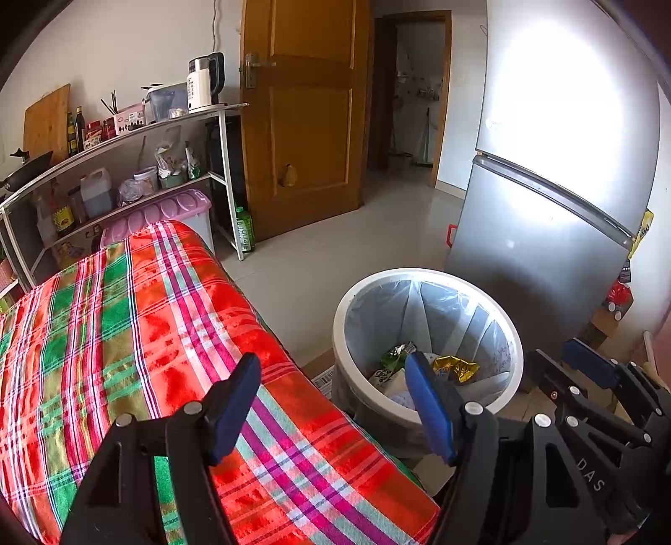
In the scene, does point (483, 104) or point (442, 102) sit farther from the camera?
point (442, 102)

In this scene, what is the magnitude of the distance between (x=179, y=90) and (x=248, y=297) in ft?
3.23

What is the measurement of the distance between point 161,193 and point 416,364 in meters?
1.29

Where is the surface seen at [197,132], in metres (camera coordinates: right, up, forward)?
(-0.699, 0.816, 1.033)

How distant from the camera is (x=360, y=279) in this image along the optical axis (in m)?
1.13

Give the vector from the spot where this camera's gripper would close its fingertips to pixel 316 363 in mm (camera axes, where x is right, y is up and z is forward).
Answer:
(-33, -130, 424)

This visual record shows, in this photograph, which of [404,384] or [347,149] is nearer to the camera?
[404,384]

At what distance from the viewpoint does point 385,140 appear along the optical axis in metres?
2.52

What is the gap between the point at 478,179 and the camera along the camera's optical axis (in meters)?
0.54

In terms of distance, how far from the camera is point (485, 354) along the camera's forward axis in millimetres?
319

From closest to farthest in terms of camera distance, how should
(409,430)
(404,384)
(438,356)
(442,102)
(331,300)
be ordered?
(409,430)
(404,384)
(438,356)
(331,300)
(442,102)

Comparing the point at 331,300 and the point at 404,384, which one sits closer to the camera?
the point at 404,384

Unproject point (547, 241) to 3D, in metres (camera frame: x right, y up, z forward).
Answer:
(0.508, 0.112, 0.445)

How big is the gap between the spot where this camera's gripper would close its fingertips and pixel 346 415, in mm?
81

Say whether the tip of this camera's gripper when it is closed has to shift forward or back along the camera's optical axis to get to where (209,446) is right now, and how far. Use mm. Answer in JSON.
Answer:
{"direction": "back", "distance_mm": 72}

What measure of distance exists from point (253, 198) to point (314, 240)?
1.285ft

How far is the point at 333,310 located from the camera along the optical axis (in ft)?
3.22

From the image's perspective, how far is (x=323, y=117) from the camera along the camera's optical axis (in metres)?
1.14

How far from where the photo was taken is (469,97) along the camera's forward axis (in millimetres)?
1544

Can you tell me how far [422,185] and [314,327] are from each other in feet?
6.87

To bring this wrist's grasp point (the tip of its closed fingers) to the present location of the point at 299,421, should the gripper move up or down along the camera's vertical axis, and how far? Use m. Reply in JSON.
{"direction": "down", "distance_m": 0.055}

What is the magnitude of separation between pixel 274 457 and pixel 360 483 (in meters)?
0.06

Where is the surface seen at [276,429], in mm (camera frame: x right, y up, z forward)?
(-37, -93, 151)

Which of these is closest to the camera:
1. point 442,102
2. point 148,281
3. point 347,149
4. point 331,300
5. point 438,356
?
point 148,281

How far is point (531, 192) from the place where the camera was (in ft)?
1.43

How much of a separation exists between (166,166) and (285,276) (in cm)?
77.9

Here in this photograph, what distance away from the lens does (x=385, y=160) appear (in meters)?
2.67
